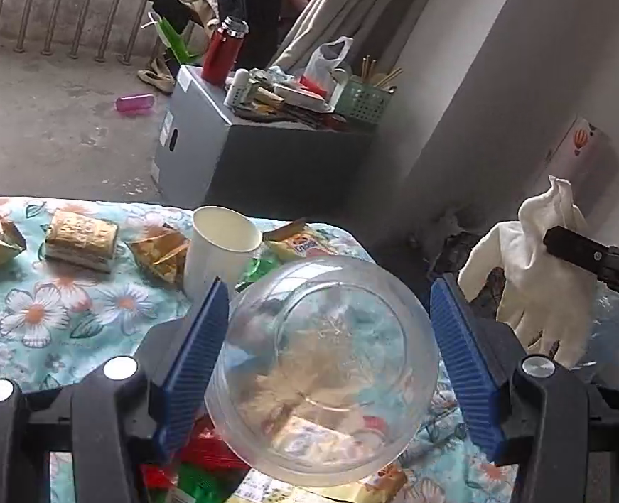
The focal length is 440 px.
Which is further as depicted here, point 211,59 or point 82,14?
point 82,14

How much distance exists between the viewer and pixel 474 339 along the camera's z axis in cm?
9.5

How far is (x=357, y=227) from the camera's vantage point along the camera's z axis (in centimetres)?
163.3

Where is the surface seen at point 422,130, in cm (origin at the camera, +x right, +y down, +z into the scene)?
(37.7, -39.8, 138.0)

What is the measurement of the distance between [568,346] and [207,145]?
1.011 metres

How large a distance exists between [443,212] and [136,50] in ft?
5.706

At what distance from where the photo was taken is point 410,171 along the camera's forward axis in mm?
1440

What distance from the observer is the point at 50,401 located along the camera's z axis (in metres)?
0.077

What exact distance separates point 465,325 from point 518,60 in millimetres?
1584

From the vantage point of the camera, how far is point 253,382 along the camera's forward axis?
131 millimetres

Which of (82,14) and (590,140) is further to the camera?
(82,14)

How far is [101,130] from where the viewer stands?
4.816ft

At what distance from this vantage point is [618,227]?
142.0 cm

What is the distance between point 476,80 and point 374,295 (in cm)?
137.9

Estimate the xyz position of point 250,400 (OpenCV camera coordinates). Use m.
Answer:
(-0.018, 0.047, 0.129)

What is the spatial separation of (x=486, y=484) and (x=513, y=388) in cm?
42.1

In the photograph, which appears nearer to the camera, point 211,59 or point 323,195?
point 211,59

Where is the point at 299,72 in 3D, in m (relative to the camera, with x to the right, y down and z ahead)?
(-0.037, -0.589, 1.361)

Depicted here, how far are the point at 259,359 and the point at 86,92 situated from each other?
74.46 inches

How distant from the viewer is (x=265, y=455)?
126 mm

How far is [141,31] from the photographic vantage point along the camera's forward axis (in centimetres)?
193.4

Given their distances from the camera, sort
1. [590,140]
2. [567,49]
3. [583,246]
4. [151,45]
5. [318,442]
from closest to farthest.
[318,442] → [583,246] → [590,140] → [567,49] → [151,45]

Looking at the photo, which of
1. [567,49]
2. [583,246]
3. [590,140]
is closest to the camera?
[583,246]
